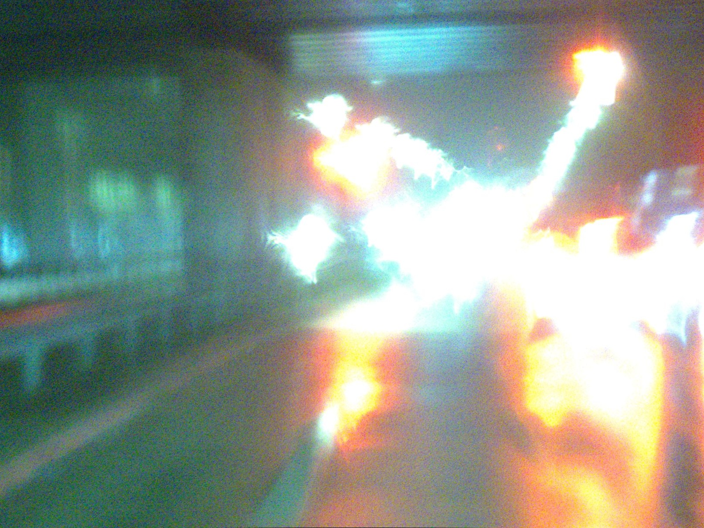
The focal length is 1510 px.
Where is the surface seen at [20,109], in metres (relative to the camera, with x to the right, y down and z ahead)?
(-17.14, -7.93, 77.96)

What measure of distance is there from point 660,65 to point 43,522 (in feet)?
87.9

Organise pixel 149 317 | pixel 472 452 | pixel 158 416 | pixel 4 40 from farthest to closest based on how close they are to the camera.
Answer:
pixel 4 40 → pixel 149 317 → pixel 158 416 → pixel 472 452

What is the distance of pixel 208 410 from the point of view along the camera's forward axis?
1330 centimetres

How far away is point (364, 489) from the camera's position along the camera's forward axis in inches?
367

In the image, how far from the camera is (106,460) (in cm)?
1041

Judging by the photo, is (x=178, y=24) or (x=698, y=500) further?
(x=178, y=24)

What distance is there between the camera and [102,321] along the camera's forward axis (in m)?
13.6

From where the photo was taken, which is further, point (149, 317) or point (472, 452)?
point (149, 317)

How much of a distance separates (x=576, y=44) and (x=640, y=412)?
8.98 meters

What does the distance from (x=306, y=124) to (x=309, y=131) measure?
353 mm

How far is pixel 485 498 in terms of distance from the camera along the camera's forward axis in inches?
364

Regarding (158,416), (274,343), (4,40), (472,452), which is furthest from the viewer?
(4,40)

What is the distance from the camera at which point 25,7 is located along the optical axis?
76.9ft

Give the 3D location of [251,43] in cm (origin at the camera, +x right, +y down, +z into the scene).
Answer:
(-188, -411, 2836)

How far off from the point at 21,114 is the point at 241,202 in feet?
173

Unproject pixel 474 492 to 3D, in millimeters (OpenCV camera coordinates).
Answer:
(764, 1411, 9385)

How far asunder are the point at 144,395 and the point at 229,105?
49.4ft

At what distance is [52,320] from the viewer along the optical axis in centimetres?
1297

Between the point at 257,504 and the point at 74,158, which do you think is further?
the point at 74,158

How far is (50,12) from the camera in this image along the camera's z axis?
2439 cm

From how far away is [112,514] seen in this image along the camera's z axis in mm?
8426

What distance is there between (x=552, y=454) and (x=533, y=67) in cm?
2312
